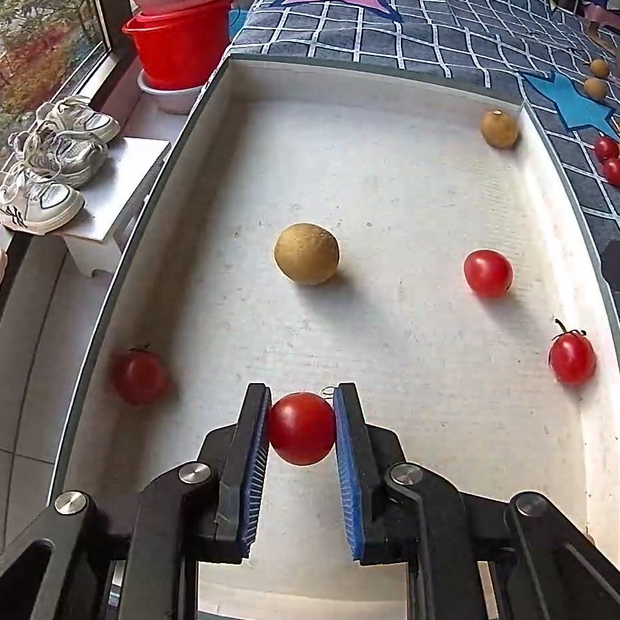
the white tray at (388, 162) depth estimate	22.9 cm.
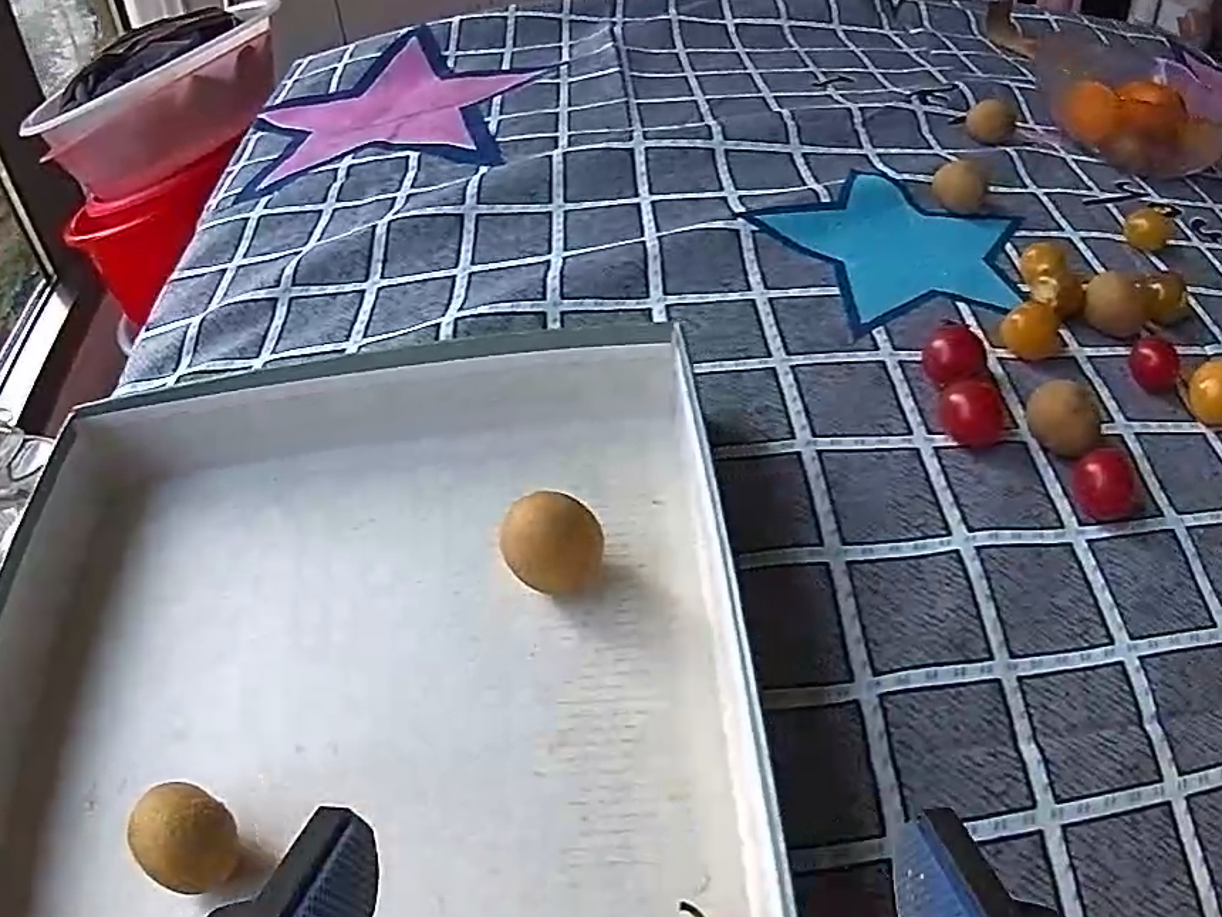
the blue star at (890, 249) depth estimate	33.6 cm.
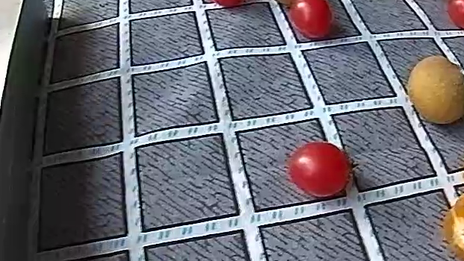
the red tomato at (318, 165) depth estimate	15.2 cm.
